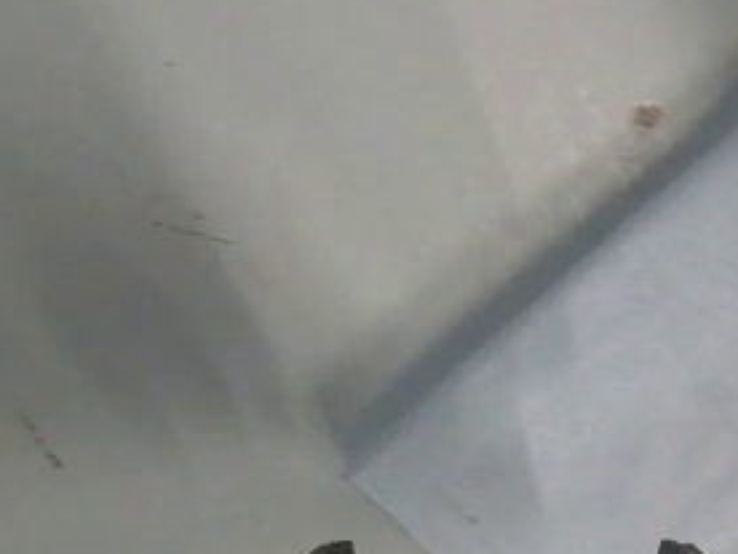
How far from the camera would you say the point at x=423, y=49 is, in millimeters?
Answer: 160 mm
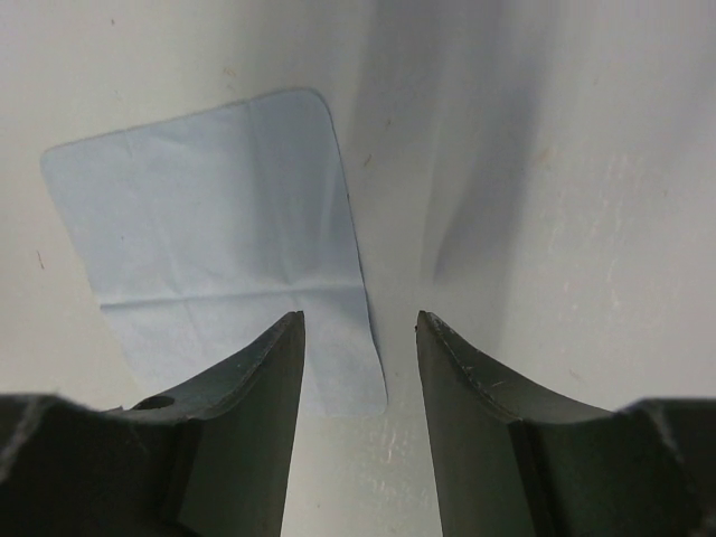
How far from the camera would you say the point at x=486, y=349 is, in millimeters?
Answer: 163 mm
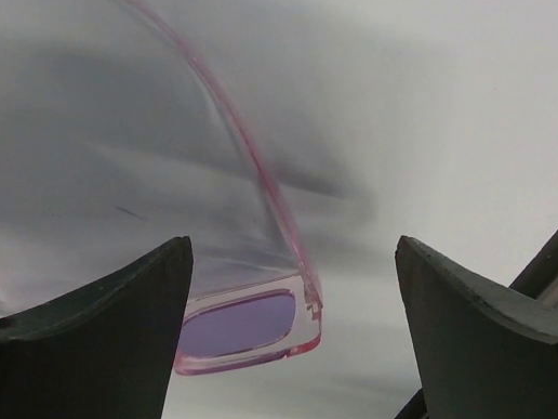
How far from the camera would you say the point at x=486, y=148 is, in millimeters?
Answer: 146 mm
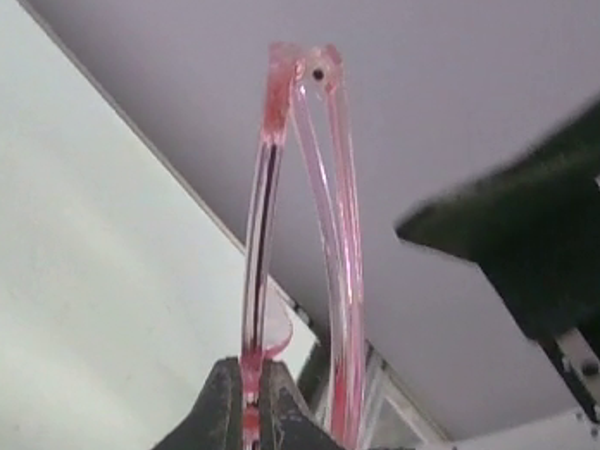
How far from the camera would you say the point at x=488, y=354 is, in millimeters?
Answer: 905 mm
